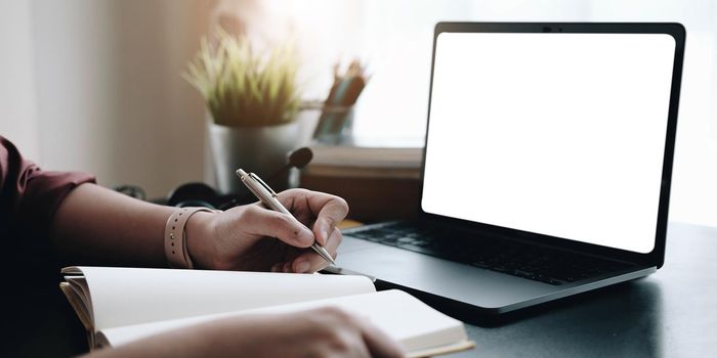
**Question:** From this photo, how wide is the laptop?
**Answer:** roughly 29 centimetres

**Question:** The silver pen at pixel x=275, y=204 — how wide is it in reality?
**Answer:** roughly 1 centimetre

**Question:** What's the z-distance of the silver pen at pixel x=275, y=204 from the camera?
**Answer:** roughly 111 centimetres

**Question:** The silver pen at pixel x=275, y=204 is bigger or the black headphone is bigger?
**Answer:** the black headphone

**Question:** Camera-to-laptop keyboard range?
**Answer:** roughly 117 centimetres

